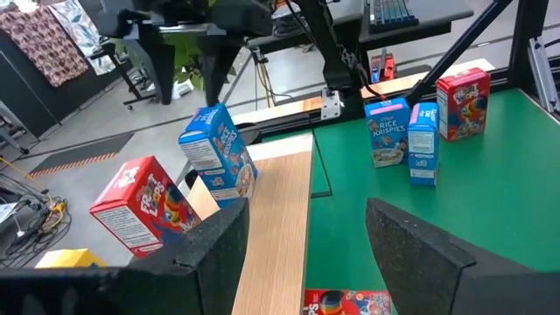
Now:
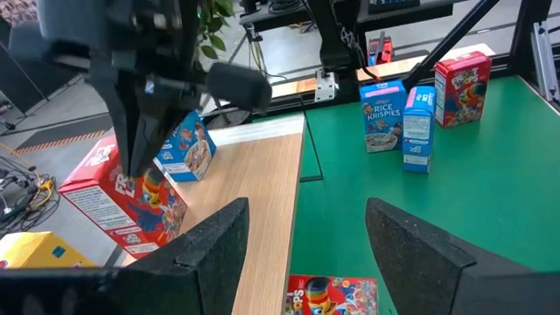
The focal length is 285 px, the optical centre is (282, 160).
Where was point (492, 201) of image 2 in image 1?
[500, 212]
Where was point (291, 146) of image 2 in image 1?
[302, 163]
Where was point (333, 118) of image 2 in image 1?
[340, 135]
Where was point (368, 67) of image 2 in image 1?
[371, 85]
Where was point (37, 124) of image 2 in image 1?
[50, 148]
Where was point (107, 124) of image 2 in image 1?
[117, 146]
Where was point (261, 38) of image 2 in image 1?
[266, 60]
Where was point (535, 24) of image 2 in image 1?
[531, 39]
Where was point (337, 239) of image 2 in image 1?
[348, 253]
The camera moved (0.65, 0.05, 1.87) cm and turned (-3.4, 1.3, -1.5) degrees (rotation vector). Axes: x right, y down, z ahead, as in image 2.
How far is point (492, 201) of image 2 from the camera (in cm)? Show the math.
Match in image 1: (500, 212)
Lens distortion: small
With the camera's turn undone = (500, 212) rotated by (3.4, -1.3, 1.5) degrees = (487, 199)
Parallax in x = 487 - 492 = -5 px, too small to triangulate
Depth ≈ 40.6 cm
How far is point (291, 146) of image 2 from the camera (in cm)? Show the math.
Match in image 1: (302, 163)
Lens distortion: small
With the camera's turn undone = (302, 163) rotated by (3.4, -1.3, 1.5) degrees = (296, 147)
Parallax in x = 296 - 291 = 5 px, too small to triangulate
Depth ≈ 39.2 cm
